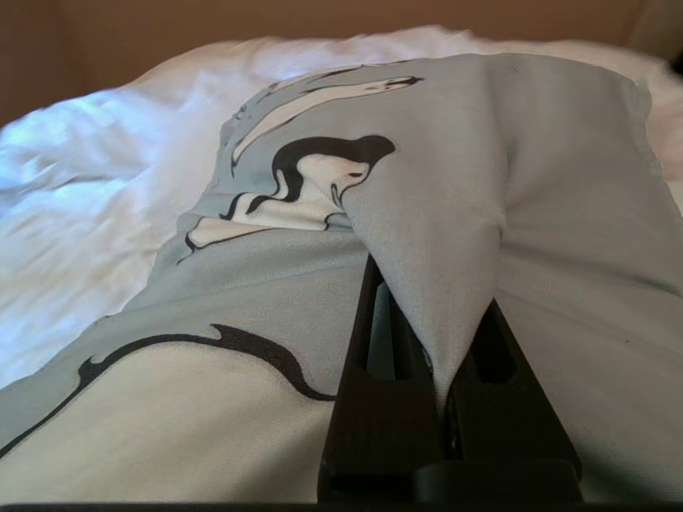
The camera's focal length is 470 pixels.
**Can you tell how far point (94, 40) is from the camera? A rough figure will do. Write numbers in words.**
Seven feet

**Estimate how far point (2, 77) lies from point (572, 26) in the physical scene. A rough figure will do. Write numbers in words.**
Seven feet

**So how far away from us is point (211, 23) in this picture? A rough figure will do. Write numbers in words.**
Seven feet

